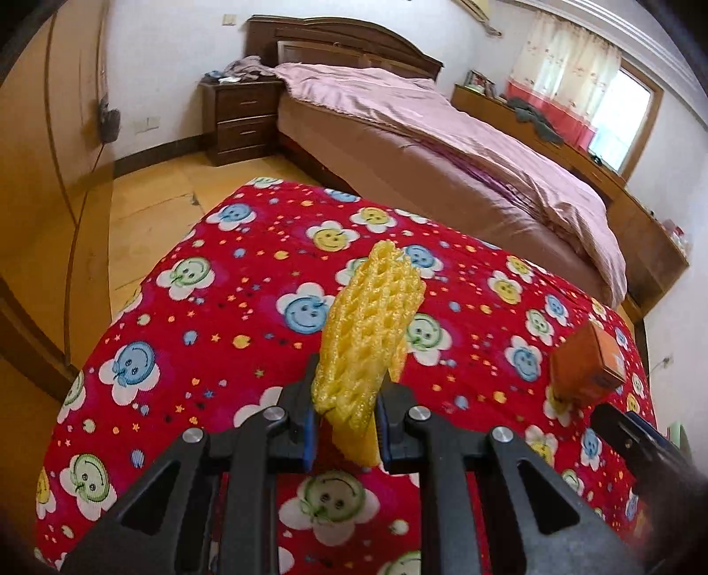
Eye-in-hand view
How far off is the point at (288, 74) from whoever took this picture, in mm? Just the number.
1201

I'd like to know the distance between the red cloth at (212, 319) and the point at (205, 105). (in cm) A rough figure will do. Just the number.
170

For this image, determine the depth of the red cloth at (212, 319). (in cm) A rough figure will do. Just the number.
14

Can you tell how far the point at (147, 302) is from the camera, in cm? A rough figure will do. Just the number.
14

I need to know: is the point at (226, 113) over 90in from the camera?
Nope

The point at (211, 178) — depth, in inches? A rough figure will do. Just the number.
49

